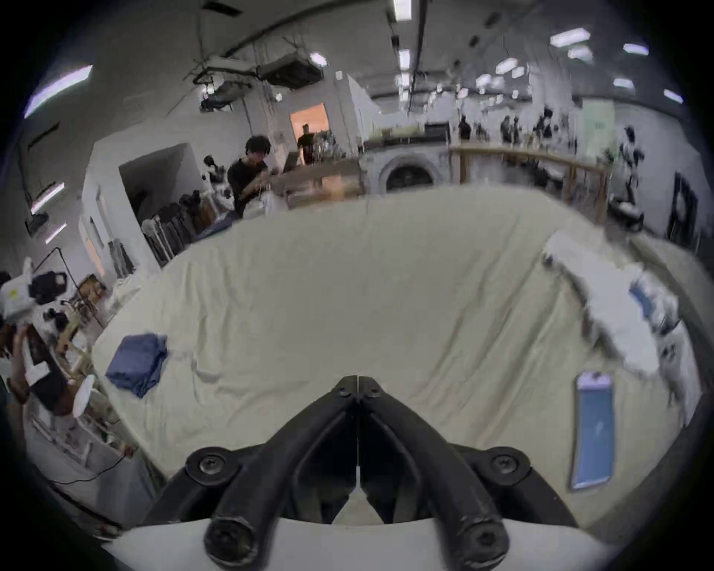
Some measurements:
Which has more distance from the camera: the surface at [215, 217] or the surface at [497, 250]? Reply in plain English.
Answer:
As for the surface at [497, 250] and the surface at [215, 217], the farther away is the surface at [215, 217].
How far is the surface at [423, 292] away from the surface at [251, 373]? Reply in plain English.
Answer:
The surface at [423, 292] and the surface at [251, 373] are 32.3 centimeters apart.
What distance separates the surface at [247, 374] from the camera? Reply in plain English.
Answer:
Seen from the camera, the surface at [247, 374] lies at a depth of 29.6 centimeters.
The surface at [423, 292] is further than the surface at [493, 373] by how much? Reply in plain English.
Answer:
With the surface at [493, 373] set to zero depth, the surface at [423, 292] sits at 14.4 centimeters.
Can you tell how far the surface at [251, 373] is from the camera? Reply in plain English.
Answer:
The camera's distance to the surface at [251, 373] comes out to 29.8 centimeters.
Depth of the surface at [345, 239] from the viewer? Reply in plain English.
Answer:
The camera is separated from the surface at [345, 239] by 59.3 centimeters.
